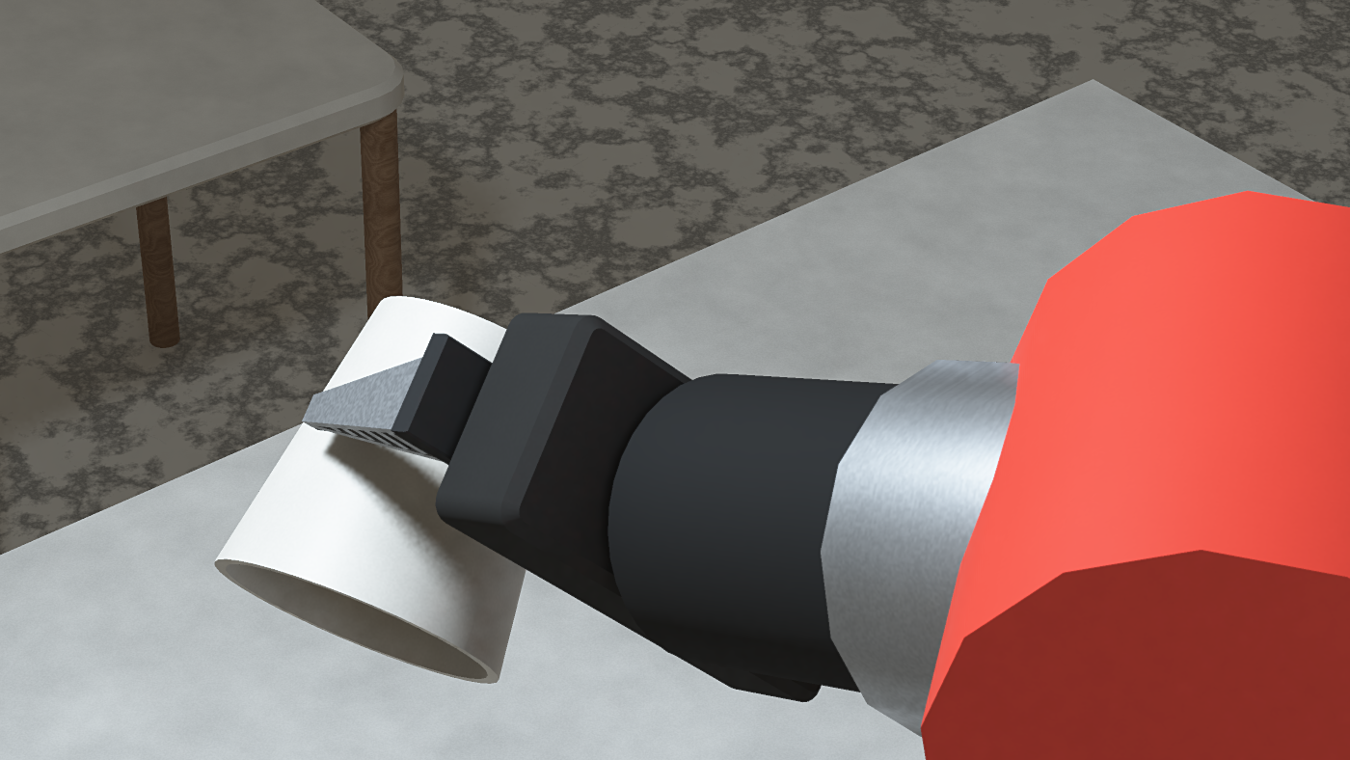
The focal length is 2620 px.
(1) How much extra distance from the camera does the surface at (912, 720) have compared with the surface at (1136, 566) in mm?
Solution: ~101 millimetres
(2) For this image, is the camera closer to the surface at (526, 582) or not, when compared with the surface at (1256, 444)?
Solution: no
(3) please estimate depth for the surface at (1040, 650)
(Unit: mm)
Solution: ~425 millimetres
